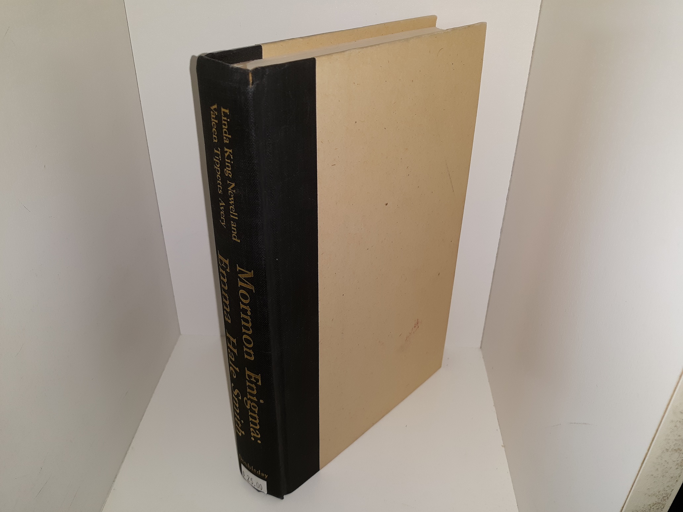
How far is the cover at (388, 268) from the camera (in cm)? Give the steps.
Edge pixels: (269, 42), (326, 464)
Physical size: about 24.8 cm
Size in pixels = sqrt((326 - 269)^2 + (464 - 42)^2) = 426 px
Focal length: about 550 px
Depth = focal length * physical size / size in pixels = 550 * 24.8 / 426 = 32.0 cm
